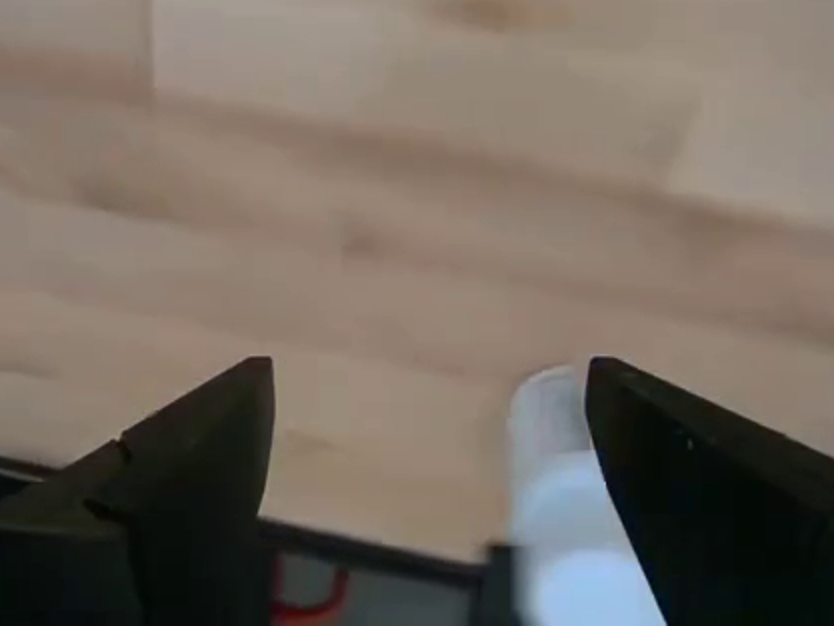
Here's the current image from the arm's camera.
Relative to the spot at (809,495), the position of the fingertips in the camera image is higher.
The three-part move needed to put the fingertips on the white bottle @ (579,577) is 4.6 cm to the right, 8.9 cm down and 4.5 cm forward.
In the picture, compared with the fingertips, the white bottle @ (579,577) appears lower.
